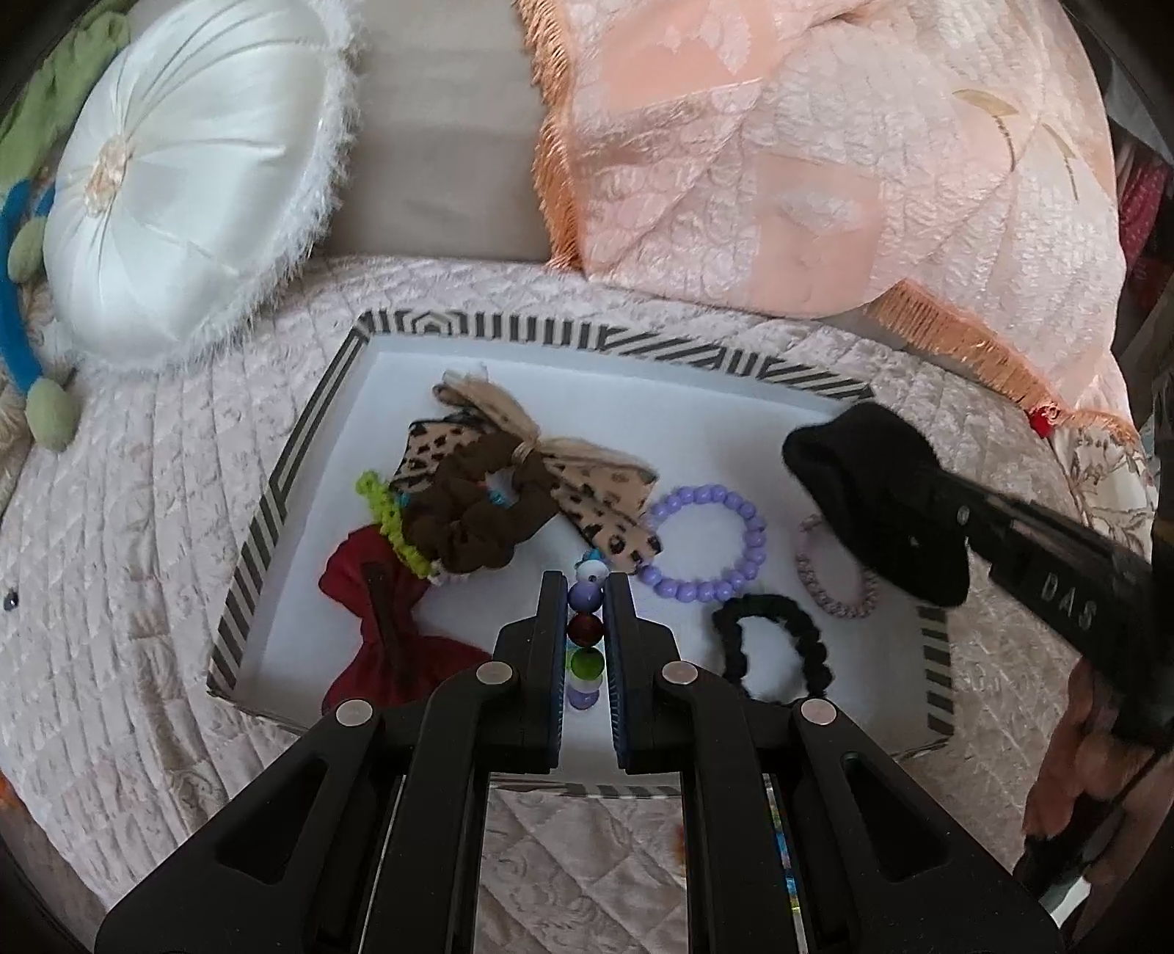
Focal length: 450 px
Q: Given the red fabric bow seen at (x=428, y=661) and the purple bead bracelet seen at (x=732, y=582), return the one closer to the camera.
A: The red fabric bow
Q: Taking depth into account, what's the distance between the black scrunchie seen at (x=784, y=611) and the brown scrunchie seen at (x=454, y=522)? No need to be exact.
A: 0.15 metres
